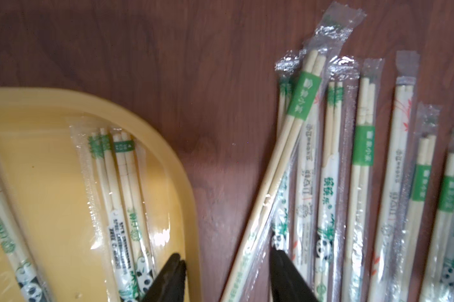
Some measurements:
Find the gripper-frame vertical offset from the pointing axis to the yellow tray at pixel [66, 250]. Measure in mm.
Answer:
Down by 45 mm
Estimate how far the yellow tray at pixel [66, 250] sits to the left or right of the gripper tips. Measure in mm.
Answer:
Left by 112 mm
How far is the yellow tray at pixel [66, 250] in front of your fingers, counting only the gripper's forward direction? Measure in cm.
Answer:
Around 3 cm
